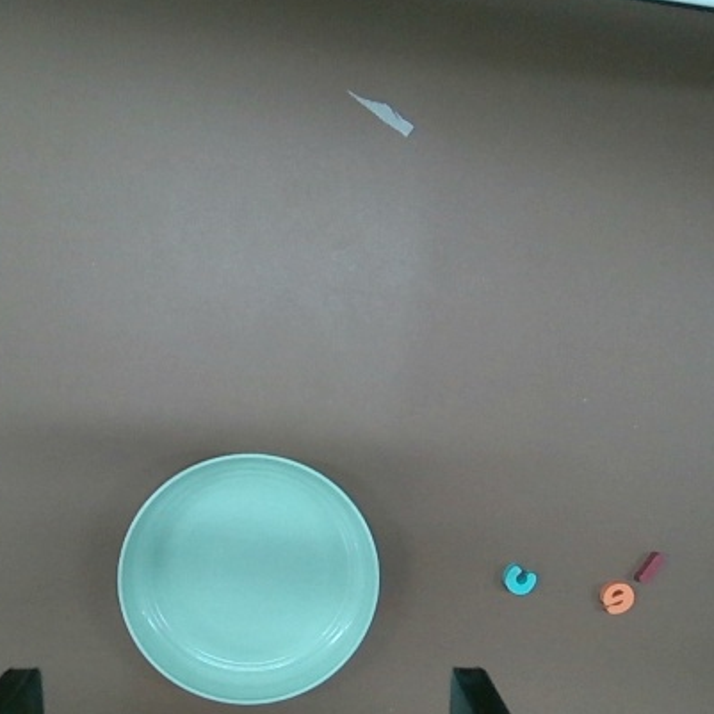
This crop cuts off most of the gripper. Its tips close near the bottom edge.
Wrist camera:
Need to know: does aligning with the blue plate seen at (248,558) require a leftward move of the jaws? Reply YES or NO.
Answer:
YES
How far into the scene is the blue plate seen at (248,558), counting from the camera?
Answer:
541 millimetres
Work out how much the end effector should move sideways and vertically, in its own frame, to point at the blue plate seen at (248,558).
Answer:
left 25 millimetres, down 77 millimetres
